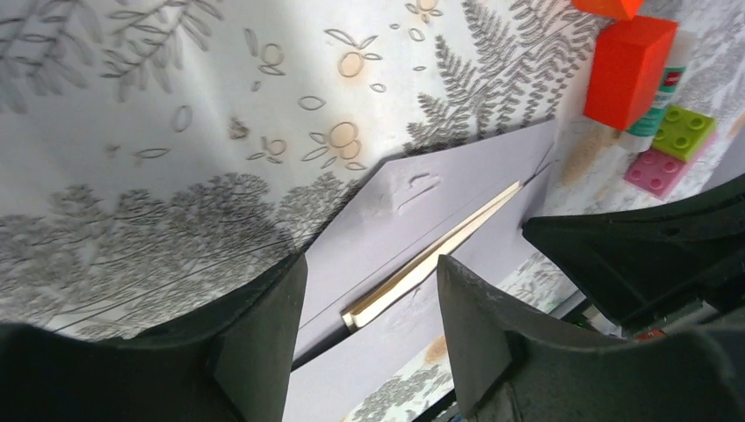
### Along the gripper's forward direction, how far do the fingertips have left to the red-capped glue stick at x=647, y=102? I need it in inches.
Counting only the direction the gripper points, the red-capped glue stick at x=647, y=102 is ahead of the jaw tips by 3.9 in.

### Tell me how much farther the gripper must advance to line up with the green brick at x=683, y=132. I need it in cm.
The remaining forward travel before the fingers are even with the green brick at x=683, y=132 is 15.1 cm.

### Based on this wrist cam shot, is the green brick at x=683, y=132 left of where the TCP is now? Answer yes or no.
No

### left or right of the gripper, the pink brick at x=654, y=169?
In this image, the pink brick at x=654, y=169 sits on the gripper's right.

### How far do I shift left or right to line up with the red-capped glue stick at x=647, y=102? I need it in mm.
The horizontal offset in the image from the tool tip to the red-capped glue stick at x=647, y=102 is 153 mm to the right.

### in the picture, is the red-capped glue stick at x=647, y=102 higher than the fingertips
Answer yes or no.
Yes.

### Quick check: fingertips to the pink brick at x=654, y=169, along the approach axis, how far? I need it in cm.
Depth-wise, along the approach, the pink brick at x=654, y=169 lies in front of the fingers by 14.7 cm.

